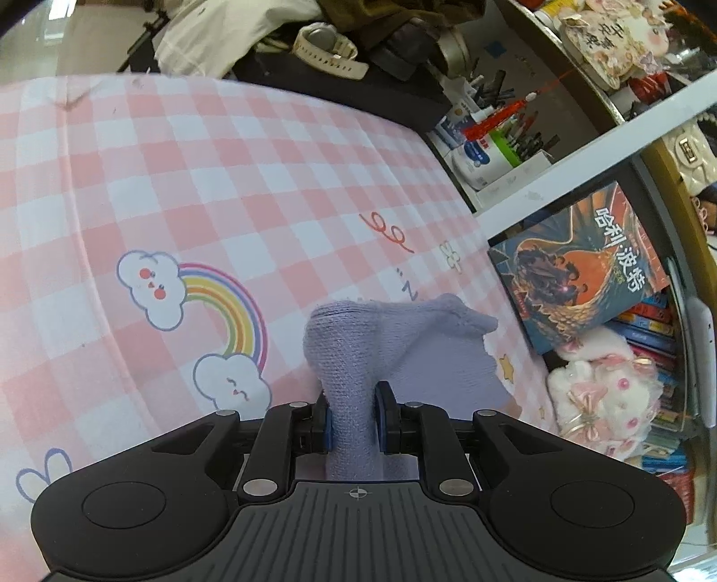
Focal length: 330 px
3D dist the spot at 617,380 to the spot at 555,314 (inches) = 5.4
the spot at 555,314 distance from viewpoint (inches) = 15.6
the spot at 158,191 or the spot at 377,154 farther away = spot at 377,154
the spot at 617,380 observed depth (inches) = 14.0
the spot at 392,87 z-depth (inches) = 14.2
the spot at 519,284 depth (inches) = 16.7
sensor-to-spot at 537,238 distance (inches) = 16.1
